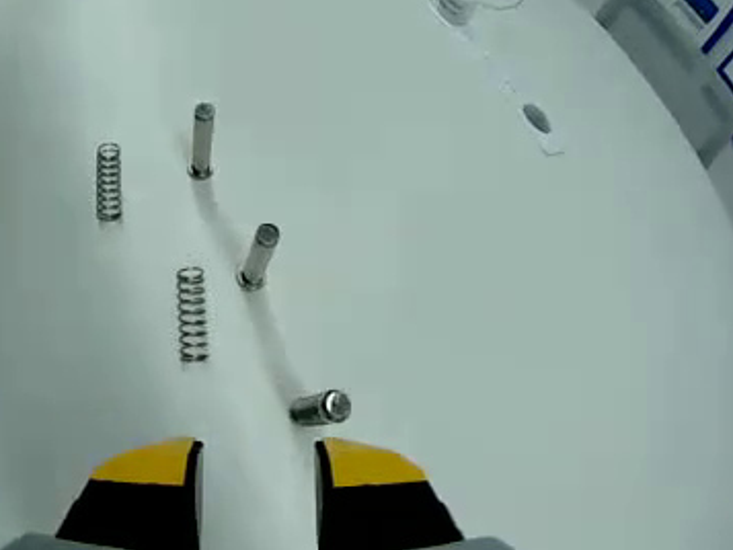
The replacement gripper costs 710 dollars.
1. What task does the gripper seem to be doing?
It seems to be getting ready to pick up small metal parts from a white surface.
2. Tell me the distance from the viewpoint to the surface at <551, 152>. [cm] Number only.
42.3
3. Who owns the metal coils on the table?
Can't tell from the photo
4. How far does the spot located at <319, 407> lie from the point of view of this shot (cm)? Number only.
19.1
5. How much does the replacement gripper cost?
710 dollars
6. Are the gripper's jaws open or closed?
Open
